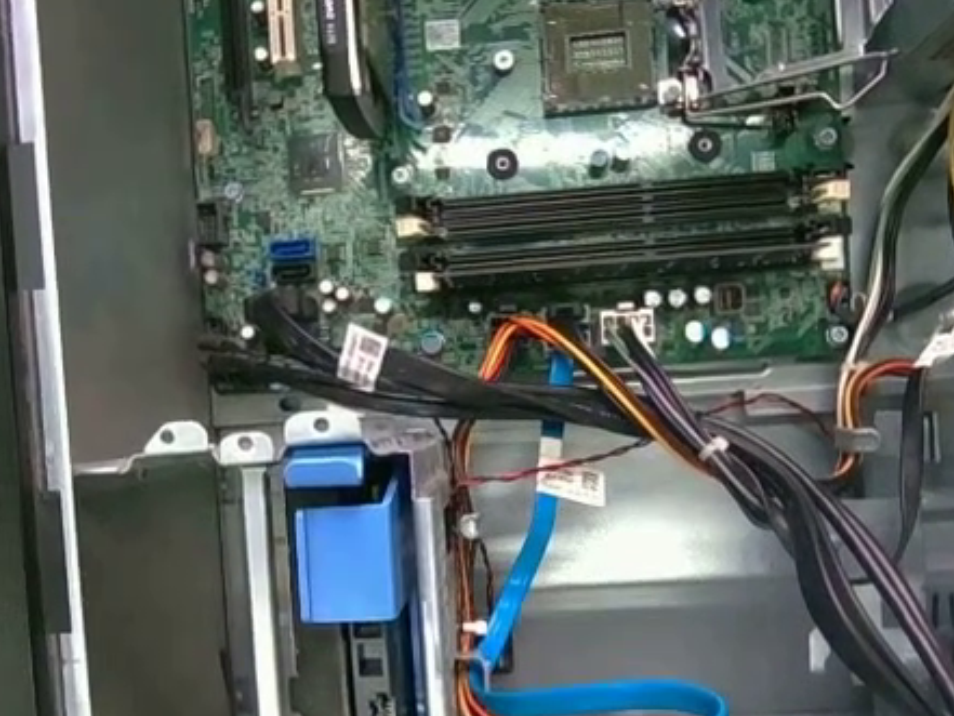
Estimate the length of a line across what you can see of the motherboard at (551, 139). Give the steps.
Physical size ~ 24.6 cm
Endpoints: (193, 139), (846, 139)
Size in pixels = 846 - 193 = 653 px
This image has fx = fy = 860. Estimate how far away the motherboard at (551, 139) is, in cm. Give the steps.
Depth = focal length * physical size / size in pixels = 860 * 24.6 / 653 = 32.4 cm
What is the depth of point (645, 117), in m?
0.32
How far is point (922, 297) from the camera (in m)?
0.32
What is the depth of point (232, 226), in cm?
33.8
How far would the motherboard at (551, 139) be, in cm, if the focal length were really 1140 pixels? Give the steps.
Depth = focal length * physical size / size in pixels = 1140 * 24.6 / 653 = 42.9 cm
